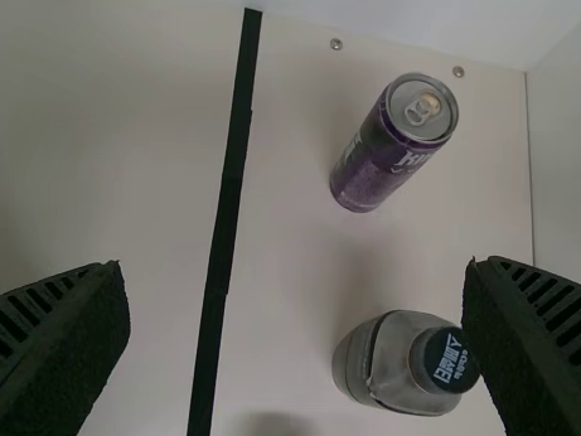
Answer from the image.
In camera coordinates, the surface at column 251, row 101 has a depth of 49 cm.
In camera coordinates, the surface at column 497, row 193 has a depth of 50 cm.
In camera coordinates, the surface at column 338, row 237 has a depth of 46 cm.
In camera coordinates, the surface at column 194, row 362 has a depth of 41 cm.
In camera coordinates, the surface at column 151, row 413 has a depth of 39 cm.
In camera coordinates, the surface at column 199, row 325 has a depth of 42 cm.
